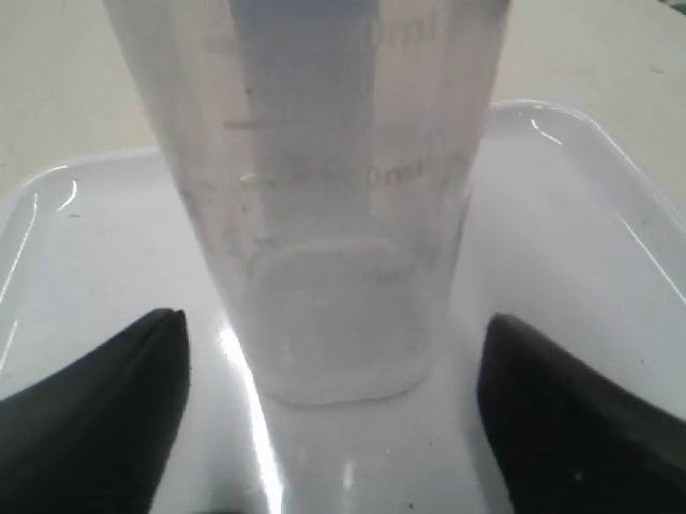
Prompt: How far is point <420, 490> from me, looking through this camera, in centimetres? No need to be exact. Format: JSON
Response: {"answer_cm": 14}

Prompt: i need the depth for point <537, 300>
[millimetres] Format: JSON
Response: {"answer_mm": 176}

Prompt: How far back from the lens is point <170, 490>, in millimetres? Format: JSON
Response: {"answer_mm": 143}

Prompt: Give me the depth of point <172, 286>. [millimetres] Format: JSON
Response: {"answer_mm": 192}

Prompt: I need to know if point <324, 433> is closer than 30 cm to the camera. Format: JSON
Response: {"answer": true}

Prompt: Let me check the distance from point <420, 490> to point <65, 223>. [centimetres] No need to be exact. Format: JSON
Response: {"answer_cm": 17}

